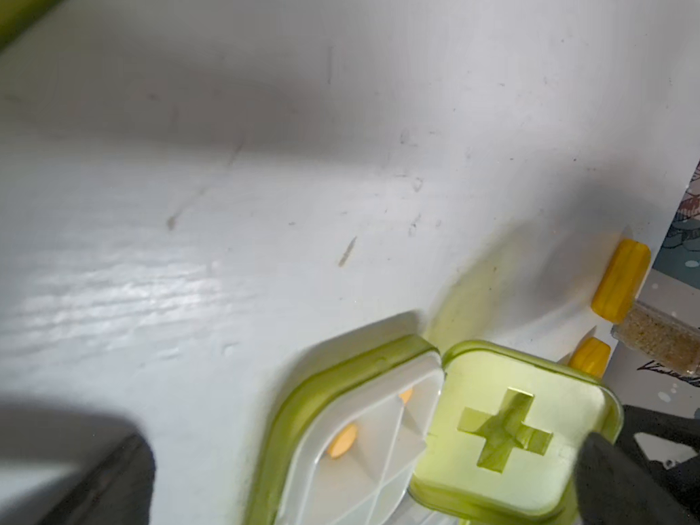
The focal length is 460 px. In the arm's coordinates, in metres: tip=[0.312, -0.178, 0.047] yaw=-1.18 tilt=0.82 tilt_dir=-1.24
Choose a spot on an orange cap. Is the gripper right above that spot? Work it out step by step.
Orange cap: at (629, 291)
Spot straight below the gripper: (264, 363)
Error right in the image: about 0.340 m
Error up in the image: about -0.172 m, ignoring height (the point only appears above the landing spot because of the viewpoint)
Image right, in the arm's axes = (cos(yaw), sin(yaw)) = (cos(-1.18), sin(-1.18)) = (0.381, -0.925)
Image up, in the arm's axes = (-sin(yaw), cos(yaw)) = (0.925, 0.381)
Move = error right * image right + error up * image up = 0.340 * (0.381, -0.925) + (-0.172) * (0.925, 0.381) = (-0.030, -0.380) m
Goal = tip + move = (0.312, -0.178) + (-0.030, -0.380) = (0.282, -0.558) m
Length of the move = sqrt((-0.030)^2 + (-0.380)^2) = 0.381 m
Lined up (within 0.02 m)? 0.381 >= 0.02, so no
